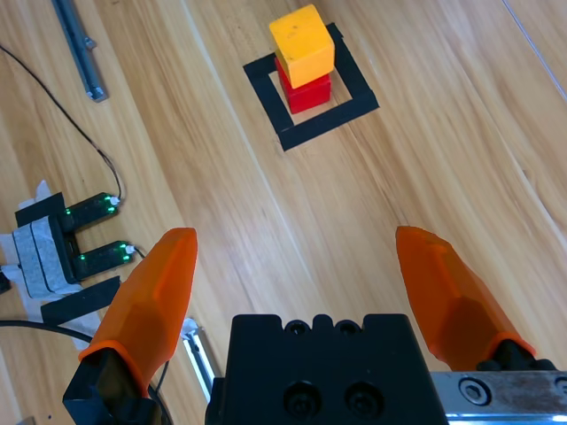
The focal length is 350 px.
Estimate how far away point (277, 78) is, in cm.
35.0
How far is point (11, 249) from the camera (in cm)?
35.7
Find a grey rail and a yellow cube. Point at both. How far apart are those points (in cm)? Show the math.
Grey rail: at (78, 40), depth ≈ 36.3 cm
Yellow cube: at (303, 44), depth ≈ 26.7 cm
Offset across the image ≈ 23.8 cm
Depth offset = 36.3 - 26.7 = 9.6 cm
Straight-line distance = √(offset across the image² + depth offset²) = √(23.8² + 9.6²) = 25.7 cm
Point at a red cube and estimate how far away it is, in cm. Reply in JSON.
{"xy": [306, 91], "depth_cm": 30.9}
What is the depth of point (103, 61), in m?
0.373
